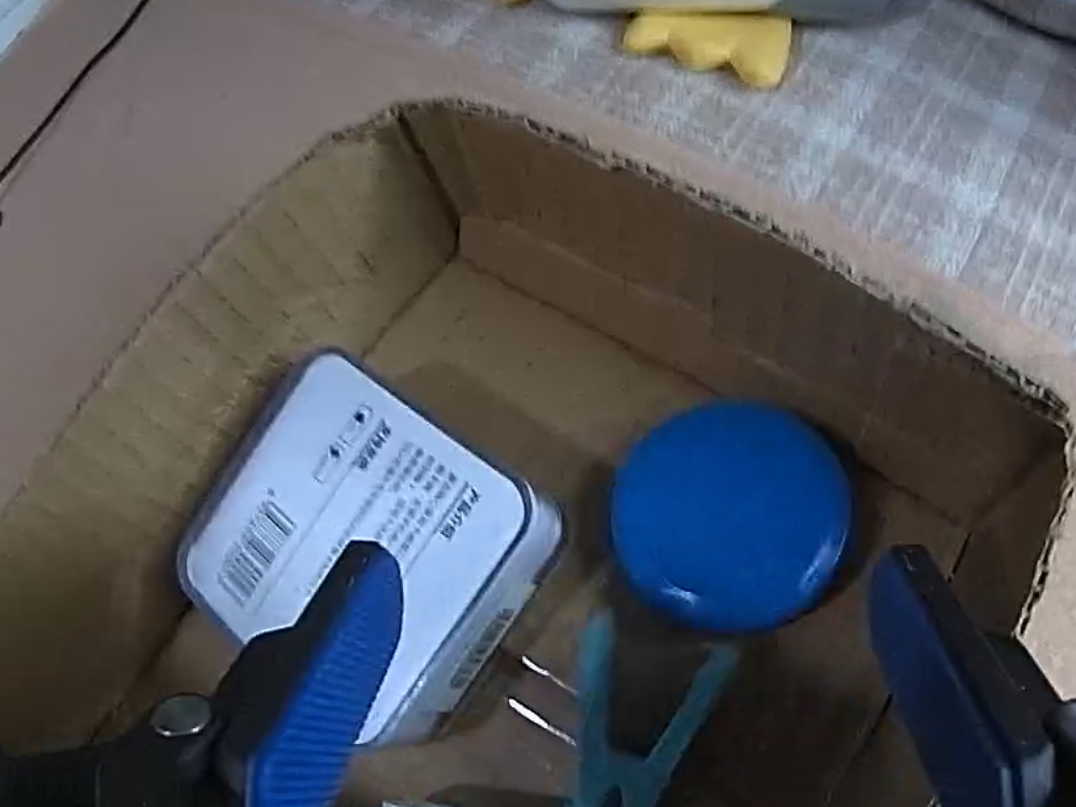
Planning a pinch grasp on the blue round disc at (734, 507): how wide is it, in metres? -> 0.050
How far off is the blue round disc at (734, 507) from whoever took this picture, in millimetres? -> 164
